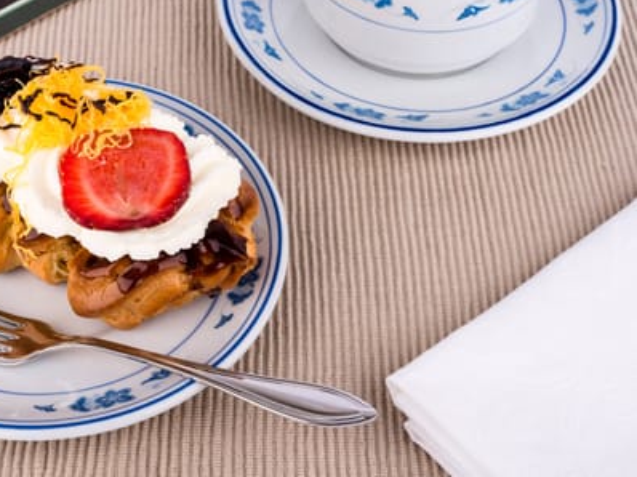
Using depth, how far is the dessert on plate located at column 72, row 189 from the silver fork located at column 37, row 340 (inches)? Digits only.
1.9
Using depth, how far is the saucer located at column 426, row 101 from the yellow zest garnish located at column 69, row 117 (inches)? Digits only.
5.6
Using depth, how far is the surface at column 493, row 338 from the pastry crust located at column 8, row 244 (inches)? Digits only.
6.2
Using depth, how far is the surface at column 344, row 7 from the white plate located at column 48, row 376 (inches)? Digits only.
6.9
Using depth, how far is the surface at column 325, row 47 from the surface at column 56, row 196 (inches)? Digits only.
5.8
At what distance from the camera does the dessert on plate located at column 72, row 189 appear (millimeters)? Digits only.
467
